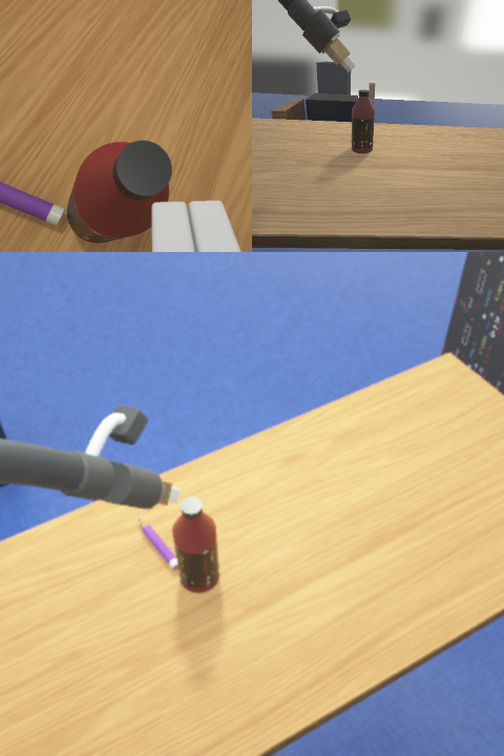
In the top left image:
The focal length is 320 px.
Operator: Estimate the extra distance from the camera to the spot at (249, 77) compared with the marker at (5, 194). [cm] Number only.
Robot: 13.4
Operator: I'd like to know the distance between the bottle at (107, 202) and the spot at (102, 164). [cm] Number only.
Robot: 2.3
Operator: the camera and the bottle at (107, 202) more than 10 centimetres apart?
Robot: yes
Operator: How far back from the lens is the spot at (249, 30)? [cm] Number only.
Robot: 46.6
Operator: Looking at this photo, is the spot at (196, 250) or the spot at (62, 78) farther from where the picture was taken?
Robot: spot at (62, 78)
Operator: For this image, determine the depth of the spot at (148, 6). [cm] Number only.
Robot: 43.8
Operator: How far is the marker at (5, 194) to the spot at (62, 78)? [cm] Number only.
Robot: 14.2
